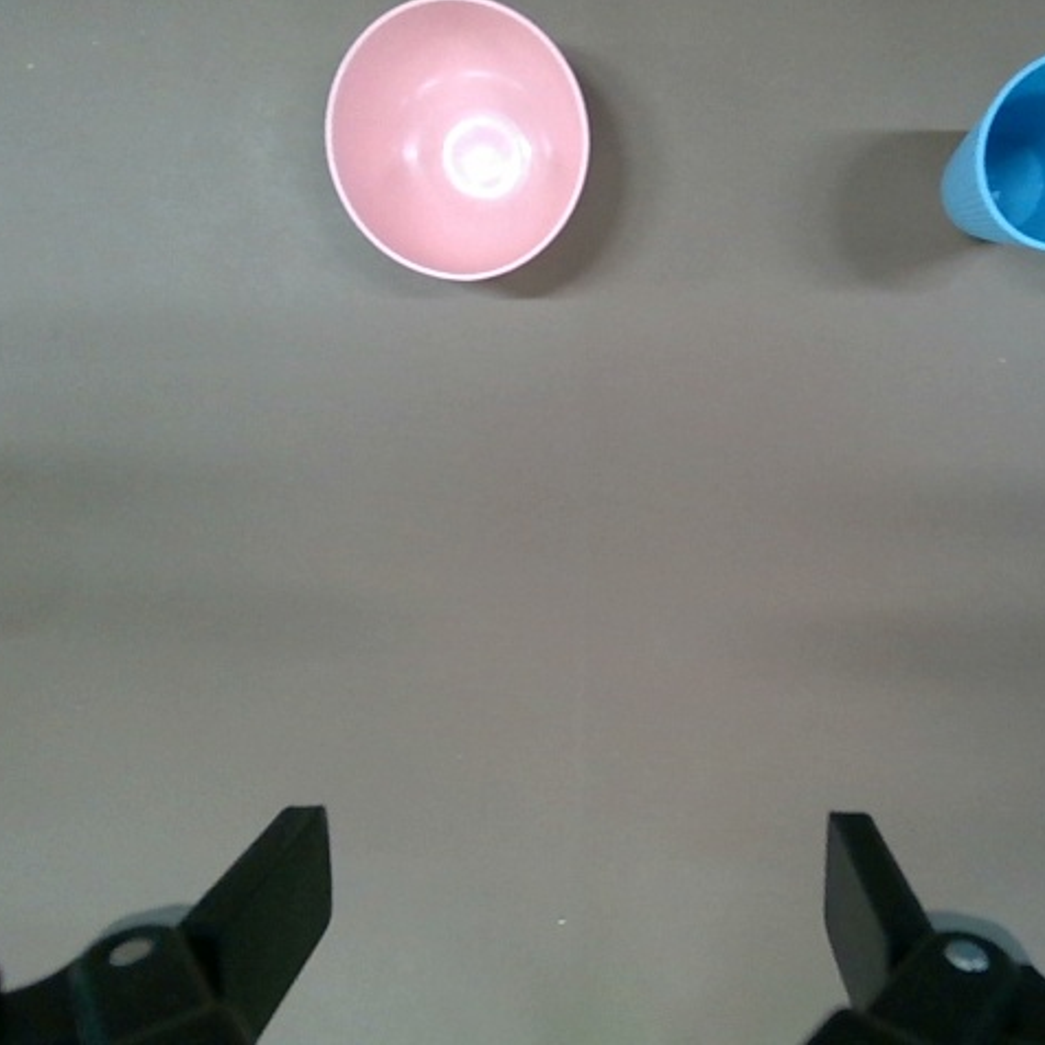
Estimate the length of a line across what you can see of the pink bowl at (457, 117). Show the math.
Physical span ~ 13.5 cm
Edges: (328, 137), (589, 137)
Span in pixels = 589 - 328 = 261 px
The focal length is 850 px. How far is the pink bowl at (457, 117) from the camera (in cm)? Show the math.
Depth = focal length * physical span / span in pixels = 850 * 13.5 / 261 = 44.0 cm
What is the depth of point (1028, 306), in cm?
48.1
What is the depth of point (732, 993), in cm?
60.4
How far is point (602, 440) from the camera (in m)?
0.515
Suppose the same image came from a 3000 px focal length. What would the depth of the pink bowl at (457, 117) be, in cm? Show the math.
Depth = focal length * physical span / span in pixels = 3000 * 13.5 / 261 = 155.2 cm
